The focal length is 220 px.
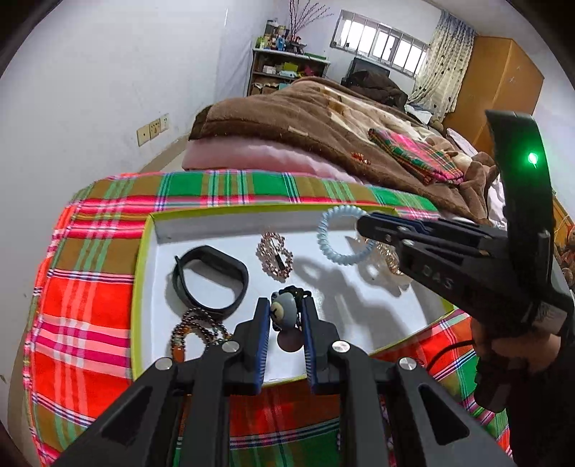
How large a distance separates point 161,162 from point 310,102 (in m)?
0.906

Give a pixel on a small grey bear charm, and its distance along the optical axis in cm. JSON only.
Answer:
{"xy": [282, 309], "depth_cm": 11.2}

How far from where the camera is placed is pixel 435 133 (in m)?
1.603

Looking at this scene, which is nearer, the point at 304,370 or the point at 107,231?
the point at 304,370

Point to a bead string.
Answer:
[196, 332]

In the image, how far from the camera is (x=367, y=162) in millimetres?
476

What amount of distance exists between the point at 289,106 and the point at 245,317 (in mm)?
493

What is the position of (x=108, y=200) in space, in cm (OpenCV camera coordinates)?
(-22.3, -5.9, 21.1)

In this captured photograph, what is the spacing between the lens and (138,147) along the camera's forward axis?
82.2 cm

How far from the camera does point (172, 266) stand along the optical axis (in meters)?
0.182

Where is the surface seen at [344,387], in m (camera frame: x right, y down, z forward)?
(0.020, 0.047, 0.062)

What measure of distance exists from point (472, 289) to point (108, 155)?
42.62 inches

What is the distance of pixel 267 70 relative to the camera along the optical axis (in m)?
1.669

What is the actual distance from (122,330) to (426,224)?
265 mm

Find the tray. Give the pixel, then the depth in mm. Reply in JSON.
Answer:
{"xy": [142, 287], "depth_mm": 141}

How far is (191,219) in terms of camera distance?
192mm

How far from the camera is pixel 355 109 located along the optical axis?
828 millimetres

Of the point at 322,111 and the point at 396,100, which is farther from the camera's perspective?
the point at 396,100

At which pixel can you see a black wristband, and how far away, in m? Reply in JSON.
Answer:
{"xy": [210, 282], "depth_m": 0.180}

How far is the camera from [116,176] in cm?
24.1

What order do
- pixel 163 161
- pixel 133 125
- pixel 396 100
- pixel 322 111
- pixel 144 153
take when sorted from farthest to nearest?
1. pixel 396 100
2. pixel 163 161
3. pixel 144 153
4. pixel 133 125
5. pixel 322 111

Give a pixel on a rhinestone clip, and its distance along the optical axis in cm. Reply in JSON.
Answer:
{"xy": [275, 255], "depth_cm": 20.7}
